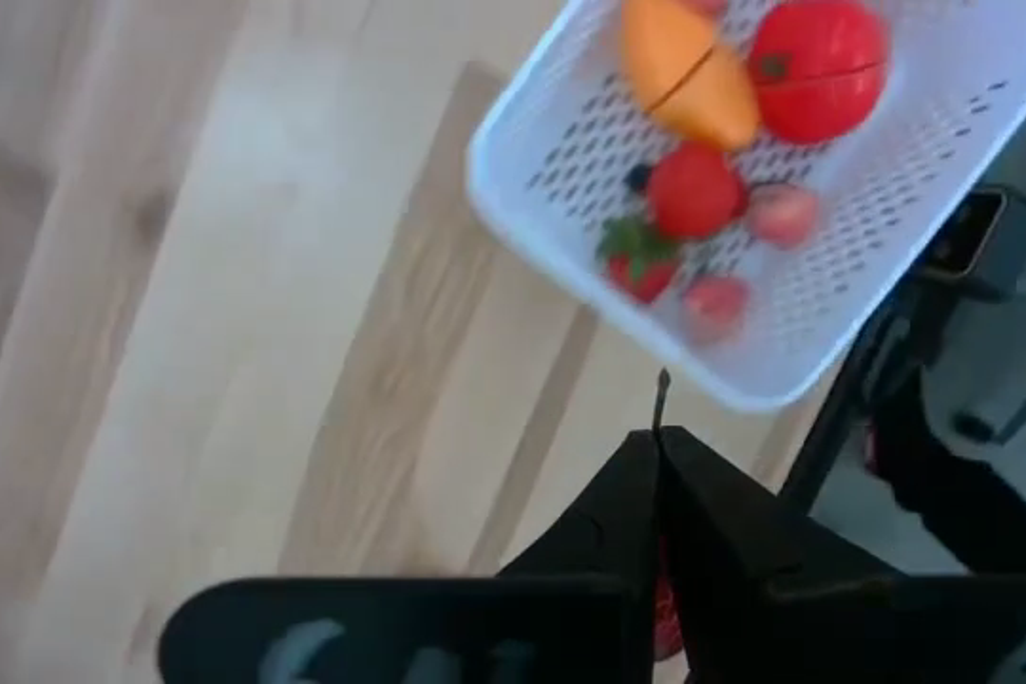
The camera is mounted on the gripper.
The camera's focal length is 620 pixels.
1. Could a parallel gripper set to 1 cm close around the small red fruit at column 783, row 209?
no
